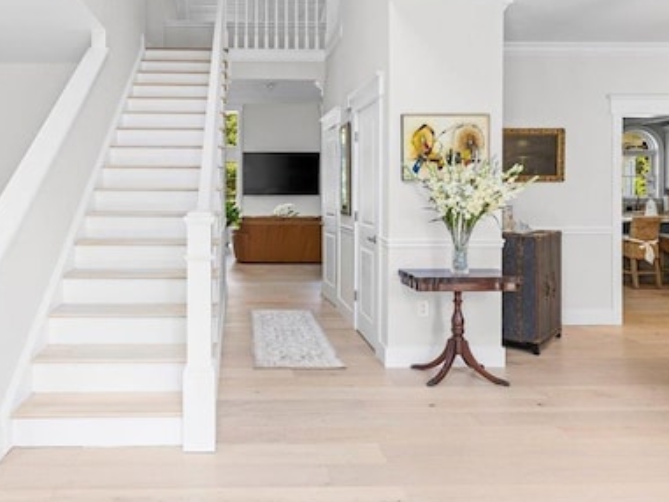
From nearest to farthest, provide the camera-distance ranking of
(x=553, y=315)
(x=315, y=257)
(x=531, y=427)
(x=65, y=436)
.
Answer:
(x=65, y=436) < (x=531, y=427) < (x=553, y=315) < (x=315, y=257)

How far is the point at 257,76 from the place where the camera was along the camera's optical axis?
692cm

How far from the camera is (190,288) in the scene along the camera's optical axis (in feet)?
9.39

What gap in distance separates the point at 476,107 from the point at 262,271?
543cm

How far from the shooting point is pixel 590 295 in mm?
5984

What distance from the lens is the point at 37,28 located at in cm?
451

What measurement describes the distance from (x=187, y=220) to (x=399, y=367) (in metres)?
2.12

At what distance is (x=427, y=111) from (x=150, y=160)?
2.36m

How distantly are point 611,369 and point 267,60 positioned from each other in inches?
185

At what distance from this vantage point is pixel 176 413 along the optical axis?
292 centimetres

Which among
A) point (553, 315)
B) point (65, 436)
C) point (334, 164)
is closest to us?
point (65, 436)

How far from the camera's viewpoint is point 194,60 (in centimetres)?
637

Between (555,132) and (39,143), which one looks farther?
(555,132)

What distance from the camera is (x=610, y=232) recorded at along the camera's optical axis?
5.95m

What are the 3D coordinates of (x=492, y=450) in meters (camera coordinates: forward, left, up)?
(3.07, -0.73, -0.94)

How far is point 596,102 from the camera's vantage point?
19.3ft

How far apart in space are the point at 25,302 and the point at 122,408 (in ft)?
2.54

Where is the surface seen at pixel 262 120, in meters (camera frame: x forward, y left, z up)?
(11.45, 1.41, 2.55)

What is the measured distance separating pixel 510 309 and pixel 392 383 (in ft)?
4.49

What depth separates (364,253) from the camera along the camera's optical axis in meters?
5.11

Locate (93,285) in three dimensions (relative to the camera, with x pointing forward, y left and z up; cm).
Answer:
(363, 152, -22)

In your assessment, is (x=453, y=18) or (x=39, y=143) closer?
(x=39, y=143)

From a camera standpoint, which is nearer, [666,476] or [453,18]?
[666,476]
